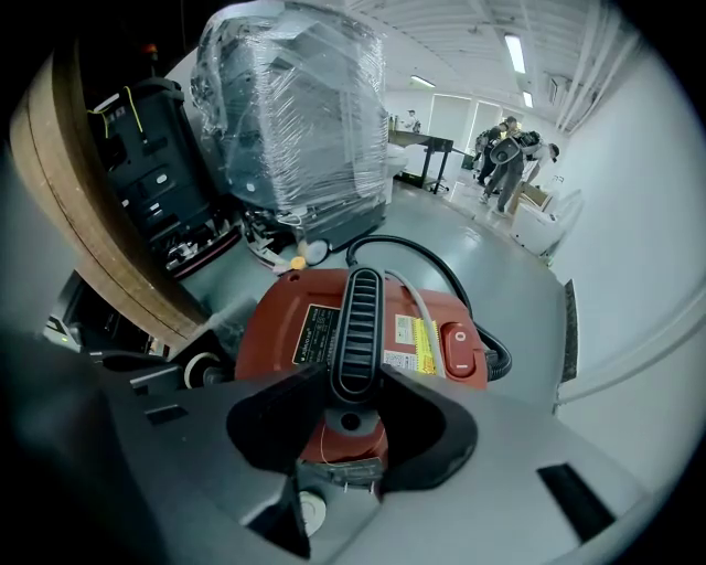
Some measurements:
From the viewpoint of this photo, the black ribbed handle seen at (355,310) is five inches away.
The distance from the camera to the point at (455,205) is fifty-five inches.
The range from the camera to the point at (289,138) is fifteen inches.
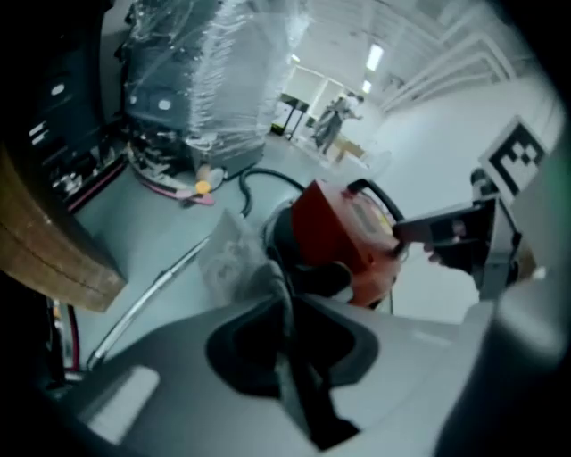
From the viewpoint of this photo, the point at (382,177) is seventy-four inches away.
The distance from the camera to the point at (321,241) is six inches.
The range from the camera to the point at (292,177) is forty-one inches.
